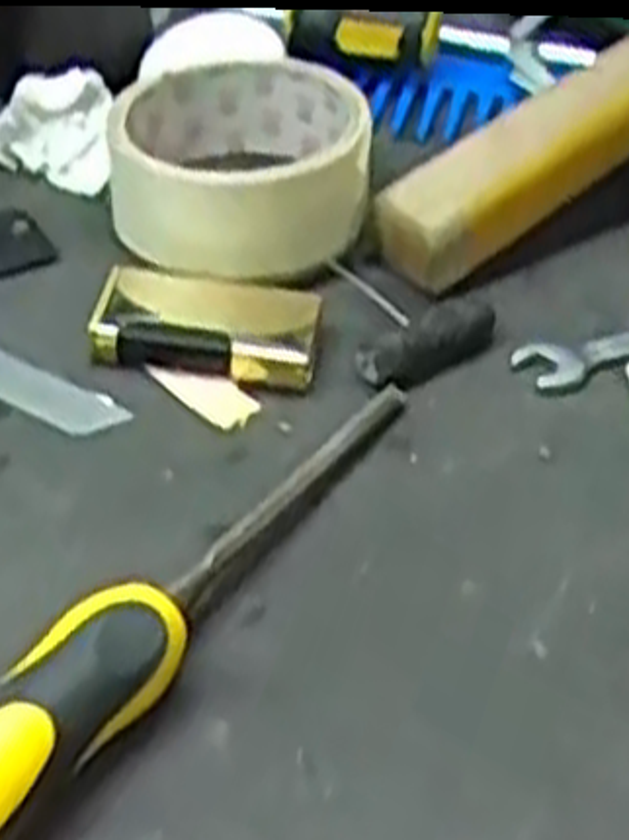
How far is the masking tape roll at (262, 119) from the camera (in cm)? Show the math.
Opposite edges: (109, 168), (370, 168)
Physical size ≈ 9.0 cm
Size in pixels = 370 - 109 = 261 px
Focal length ≈ 1530 px
Distance = focal length · physical size / size in pixels = 1530 · 9.0 / 261 = 52.8 cm
